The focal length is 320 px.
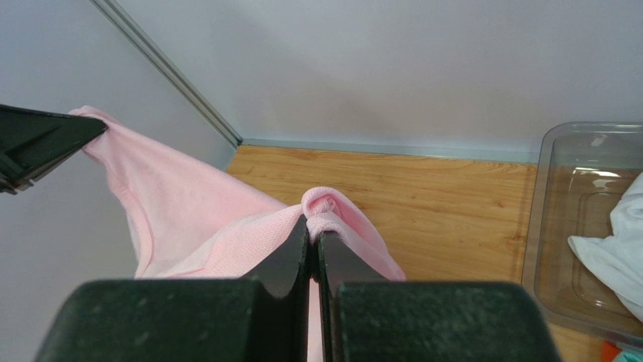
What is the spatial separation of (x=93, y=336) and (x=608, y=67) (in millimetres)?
582

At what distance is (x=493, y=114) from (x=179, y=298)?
62.2 centimetres

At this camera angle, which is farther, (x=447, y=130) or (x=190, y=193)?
(x=447, y=130)

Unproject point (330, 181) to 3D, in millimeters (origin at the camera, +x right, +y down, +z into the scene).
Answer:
(31, 4, 752)

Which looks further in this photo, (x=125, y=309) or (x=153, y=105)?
(x=153, y=105)

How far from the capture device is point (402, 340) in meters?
0.030

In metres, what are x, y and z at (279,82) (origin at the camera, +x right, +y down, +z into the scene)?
(-0.082, -0.207, 0.689)

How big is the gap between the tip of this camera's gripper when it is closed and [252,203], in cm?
10.0

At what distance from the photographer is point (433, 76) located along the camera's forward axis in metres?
0.534

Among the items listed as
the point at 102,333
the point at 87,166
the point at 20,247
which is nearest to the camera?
the point at 102,333

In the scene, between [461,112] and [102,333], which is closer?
[102,333]

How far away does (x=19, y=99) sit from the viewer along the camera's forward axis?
529 mm

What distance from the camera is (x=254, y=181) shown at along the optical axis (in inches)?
33.94

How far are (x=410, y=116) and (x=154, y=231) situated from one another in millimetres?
509

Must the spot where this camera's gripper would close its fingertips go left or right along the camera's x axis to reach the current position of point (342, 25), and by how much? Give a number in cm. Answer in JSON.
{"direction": "right", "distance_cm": 4.1}

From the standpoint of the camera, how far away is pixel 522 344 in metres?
0.029

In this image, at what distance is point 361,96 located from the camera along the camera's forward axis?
639 millimetres

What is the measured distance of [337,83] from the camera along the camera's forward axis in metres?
0.628

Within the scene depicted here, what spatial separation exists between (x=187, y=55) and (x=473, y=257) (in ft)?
2.300

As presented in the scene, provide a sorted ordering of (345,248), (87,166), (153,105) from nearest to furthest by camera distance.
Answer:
(345,248) < (87,166) < (153,105)

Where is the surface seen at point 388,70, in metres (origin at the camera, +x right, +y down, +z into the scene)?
(0.122, -0.190, 0.558)

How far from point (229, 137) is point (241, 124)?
2.25 inches

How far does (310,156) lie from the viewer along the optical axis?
0.827 meters

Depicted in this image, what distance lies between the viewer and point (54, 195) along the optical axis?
595 millimetres

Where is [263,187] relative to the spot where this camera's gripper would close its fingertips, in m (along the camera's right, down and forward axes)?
(-0.137, 0.002, 0.685)

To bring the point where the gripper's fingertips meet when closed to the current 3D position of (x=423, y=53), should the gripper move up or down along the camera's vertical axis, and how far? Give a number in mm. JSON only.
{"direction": "up", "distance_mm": 215}

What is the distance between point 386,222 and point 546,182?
0.923ft
